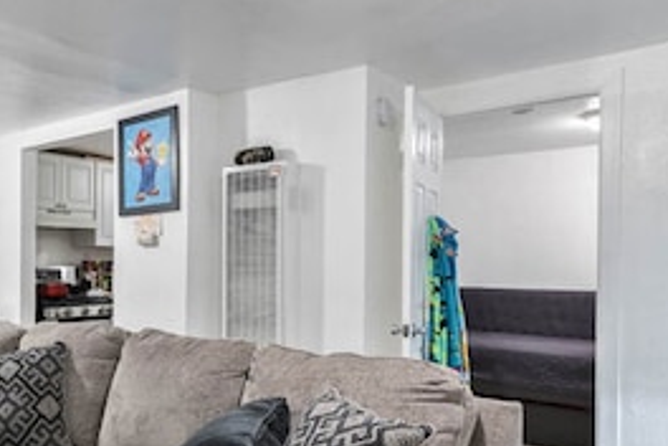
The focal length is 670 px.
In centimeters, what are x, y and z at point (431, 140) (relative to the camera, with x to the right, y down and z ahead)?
(45, -42, 380)

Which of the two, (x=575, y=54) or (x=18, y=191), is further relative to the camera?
(x=18, y=191)

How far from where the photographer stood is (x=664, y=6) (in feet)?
10.6

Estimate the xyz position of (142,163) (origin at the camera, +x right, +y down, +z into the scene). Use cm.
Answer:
(-128, -40, 434)

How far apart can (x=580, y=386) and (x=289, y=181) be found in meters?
2.57

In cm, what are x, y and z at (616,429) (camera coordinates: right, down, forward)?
(129, 101, 364)

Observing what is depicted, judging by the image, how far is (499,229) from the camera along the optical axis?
7132mm

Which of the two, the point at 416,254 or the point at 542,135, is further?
the point at 542,135

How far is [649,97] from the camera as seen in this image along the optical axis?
12.3 feet

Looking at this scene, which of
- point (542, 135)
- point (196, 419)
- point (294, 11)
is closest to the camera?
point (196, 419)

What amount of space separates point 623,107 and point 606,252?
27.7 inches

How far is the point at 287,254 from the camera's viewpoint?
3.94 metres

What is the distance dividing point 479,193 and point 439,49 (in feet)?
12.5

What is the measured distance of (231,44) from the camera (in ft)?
11.0

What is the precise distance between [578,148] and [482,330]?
183 centimetres

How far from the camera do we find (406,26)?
10.7 feet

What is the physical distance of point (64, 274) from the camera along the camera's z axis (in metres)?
6.10

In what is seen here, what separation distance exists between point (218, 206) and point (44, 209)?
2.12m

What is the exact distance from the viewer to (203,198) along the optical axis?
4232 millimetres

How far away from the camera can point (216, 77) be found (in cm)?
394

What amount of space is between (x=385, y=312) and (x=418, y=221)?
0.82 meters

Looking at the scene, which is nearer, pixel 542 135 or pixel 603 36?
pixel 603 36

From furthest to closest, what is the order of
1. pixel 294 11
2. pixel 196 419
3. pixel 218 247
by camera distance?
pixel 218 247 > pixel 294 11 > pixel 196 419
